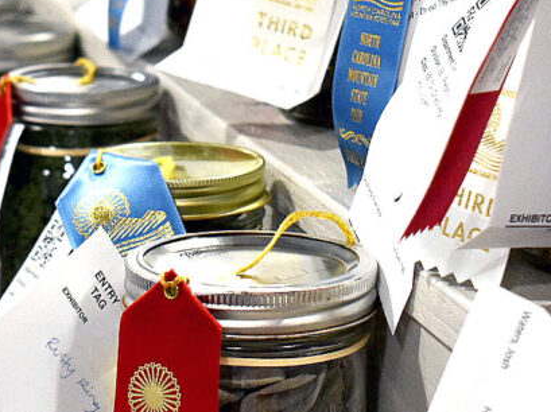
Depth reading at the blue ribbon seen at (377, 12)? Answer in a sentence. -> The depth is 0.890 metres.
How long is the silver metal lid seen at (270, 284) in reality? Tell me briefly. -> 0.086 metres.
